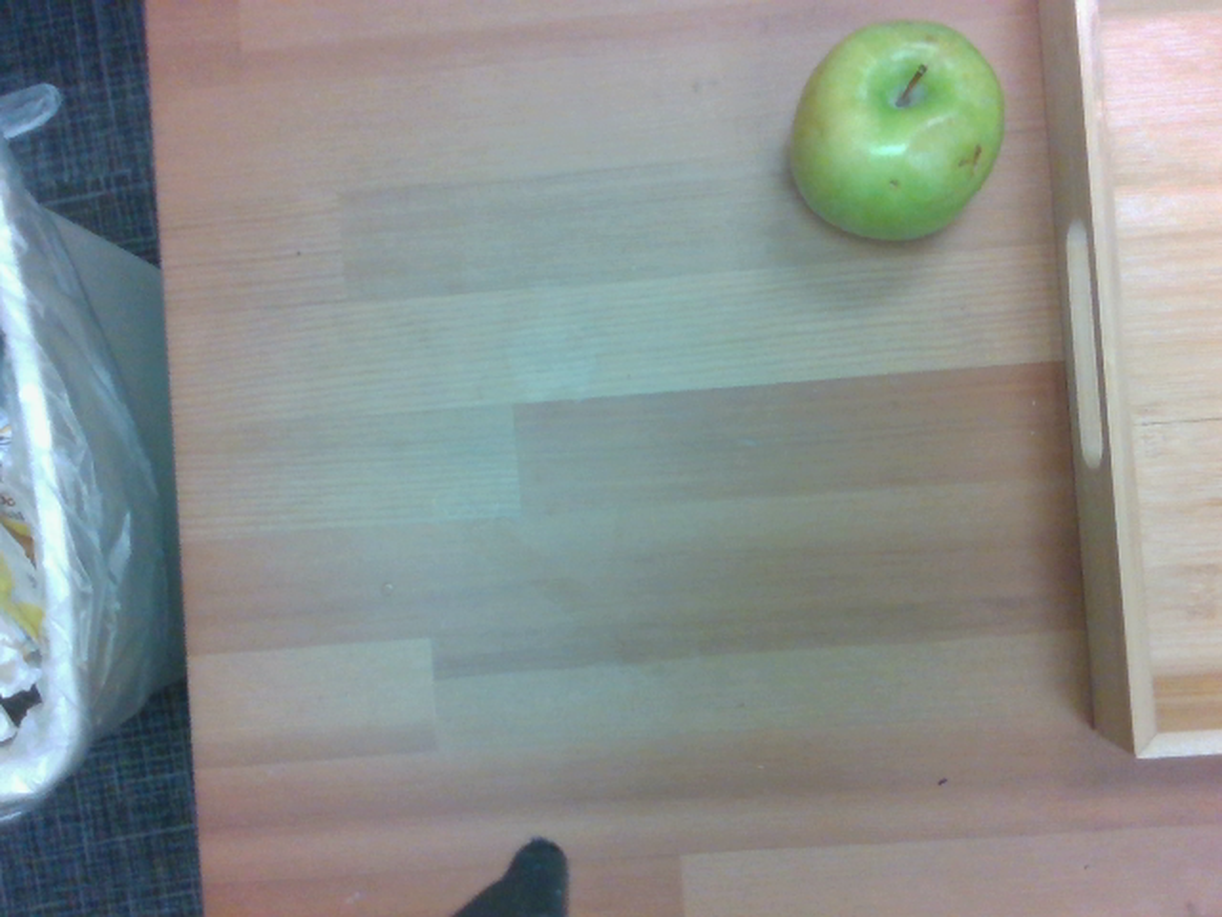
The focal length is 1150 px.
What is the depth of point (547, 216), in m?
0.43
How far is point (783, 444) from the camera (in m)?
0.43
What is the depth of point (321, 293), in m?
0.44
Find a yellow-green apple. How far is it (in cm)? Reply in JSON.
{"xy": [900, 128], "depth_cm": 37.5}
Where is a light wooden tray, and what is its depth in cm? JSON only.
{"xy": [1117, 402], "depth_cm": 38.8}
